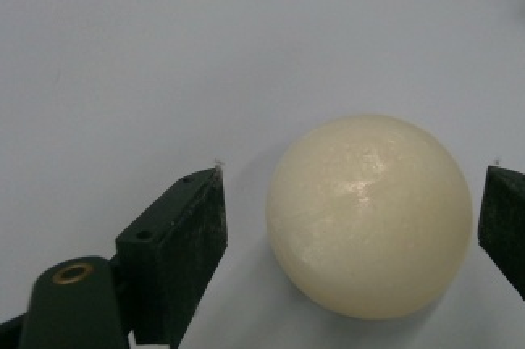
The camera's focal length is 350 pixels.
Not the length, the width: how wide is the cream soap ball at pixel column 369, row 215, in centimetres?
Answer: 6.2 centimetres, roughly.
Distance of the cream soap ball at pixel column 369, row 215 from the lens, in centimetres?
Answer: Looks like 10.4 centimetres.
